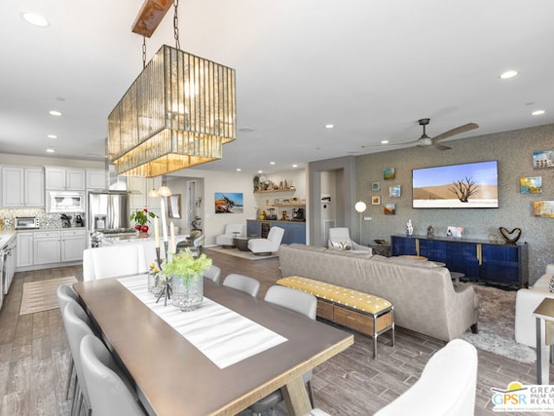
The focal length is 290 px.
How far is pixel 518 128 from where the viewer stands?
5.01 meters

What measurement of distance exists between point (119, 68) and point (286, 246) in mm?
2897

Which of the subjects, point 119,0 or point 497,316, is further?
point 497,316

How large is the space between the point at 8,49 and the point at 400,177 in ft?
22.0

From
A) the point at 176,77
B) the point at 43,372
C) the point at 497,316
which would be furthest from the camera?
the point at 497,316

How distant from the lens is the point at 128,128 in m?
2.17

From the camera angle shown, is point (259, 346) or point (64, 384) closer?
point (259, 346)

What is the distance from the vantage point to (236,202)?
10.6m

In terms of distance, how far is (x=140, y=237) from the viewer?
4.94m

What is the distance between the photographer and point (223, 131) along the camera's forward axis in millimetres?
1821

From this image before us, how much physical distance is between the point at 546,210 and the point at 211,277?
5.42m

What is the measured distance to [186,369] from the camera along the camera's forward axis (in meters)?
1.14

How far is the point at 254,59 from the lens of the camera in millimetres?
2515

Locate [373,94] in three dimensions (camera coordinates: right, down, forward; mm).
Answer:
(1107, -1313, 3366)

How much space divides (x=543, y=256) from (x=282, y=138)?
4.79 meters

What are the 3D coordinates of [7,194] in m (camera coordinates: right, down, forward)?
(-5.87, -0.30, 6.12)

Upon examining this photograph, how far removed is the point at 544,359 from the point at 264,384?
2.39 metres

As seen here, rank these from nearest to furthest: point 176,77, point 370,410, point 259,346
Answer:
point 259,346 → point 176,77 → point 370,410

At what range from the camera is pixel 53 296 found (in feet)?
14.7

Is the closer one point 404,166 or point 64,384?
point 64,384

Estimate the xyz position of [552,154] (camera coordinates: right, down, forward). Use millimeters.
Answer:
(4390, -854, 4745)

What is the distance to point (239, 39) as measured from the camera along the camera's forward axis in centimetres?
221

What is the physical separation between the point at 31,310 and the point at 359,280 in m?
4.38
